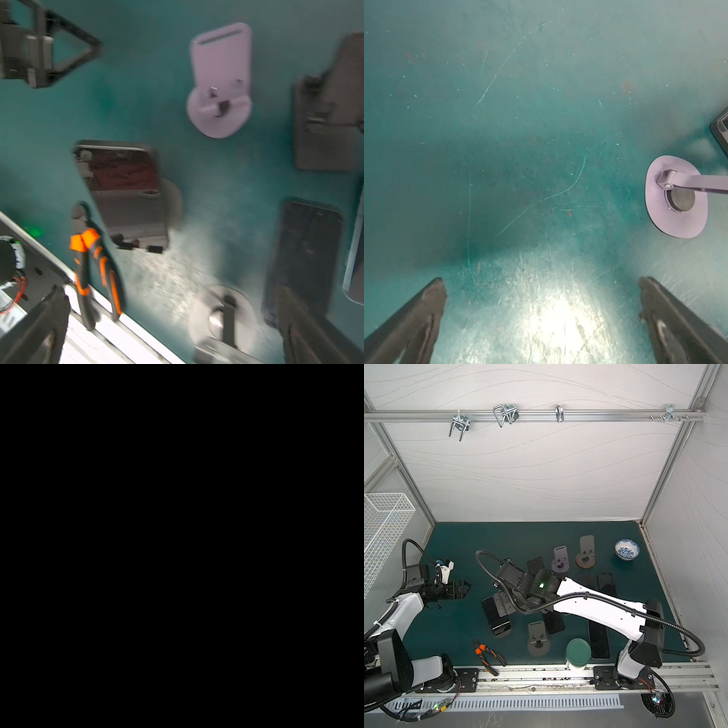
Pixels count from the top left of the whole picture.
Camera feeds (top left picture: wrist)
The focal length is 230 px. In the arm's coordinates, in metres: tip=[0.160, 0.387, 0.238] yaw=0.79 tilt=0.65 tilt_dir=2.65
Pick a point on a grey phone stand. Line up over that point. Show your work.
Grey phone stand: pixel (172, 202)
Going straight down, the gripper lands at: (202, 234)
Offset right in the picture: about -0.040 m
Offset up in the picture: about 0.042 m
Picture right, in the arm's axes = (cos(yaw), sin(yaw)) = (cos(0.79), sin(0.79)) = (0.704, 0.710)
Picture up, in the arm's axes = (-sin(yaw), cos(yaw)) = (-0.710, 0.704)
Move = offset right * picture right + offset up * picture up = -0.040 * (0.704, 0.710) + 0.042 * (-0.710, 0.704) = (-0.058, 0.001) m
Target = tip + move = (0.160, 0.387) + (-0.058, 0.001) = (0.102, 0.388) m
Length of the move = sqrt((-0.058)^2 + 0.001^2) = 0.058 m
Already lined up (within 0.02 m)? 0.058 >= 0.02, so no
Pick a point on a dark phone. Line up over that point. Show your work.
Dark phone: pixel (122, 192)
Going straight down, the gripper lands at: (202, 234)
Offset right in the picture: about -0.063 m
Offset up in the picture: about 0.048 m
Picture right, in the arm's axes = (cos(yaw), sin(yaw)) = (cos(0.79), sin(0.79)) = (0.704, 0.710)
Picture up, in the arm's axes = (-sin(yaw), cos(yaw)) = (-0.710, 0.704)
Move = offset right * picture right + offset up * picture up = -0.063 * (0.704, 0.710) + 0.048 * (-0.710, 0.704) = (-0.078, -0.011) m
Target = tip + move = (0.160, 0.387) + (-0.078, -0.011) = (0.082, 0.376) m
Length of the move = sqrt((-0.078)^2 + (-0.011)^2) = 0.079 m
Already lined up (within 0.02 m)? 0.079 >= 0.02, so no
